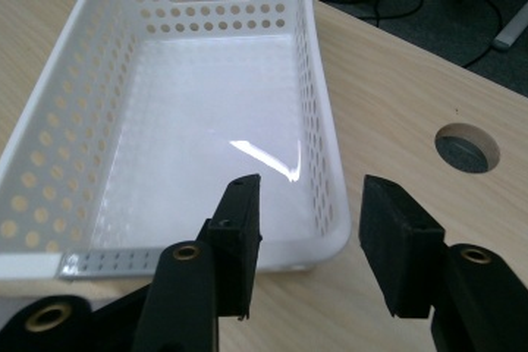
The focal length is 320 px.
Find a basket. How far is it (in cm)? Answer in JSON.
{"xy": [49, 147], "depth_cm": 19.5}
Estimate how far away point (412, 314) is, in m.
0.07
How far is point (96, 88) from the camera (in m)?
0.24
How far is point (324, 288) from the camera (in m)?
0.20
